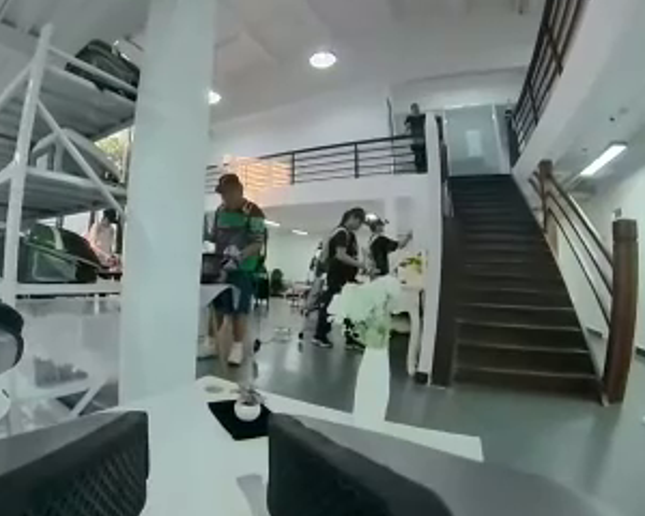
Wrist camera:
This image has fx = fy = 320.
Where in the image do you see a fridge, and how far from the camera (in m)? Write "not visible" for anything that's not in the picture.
not visible
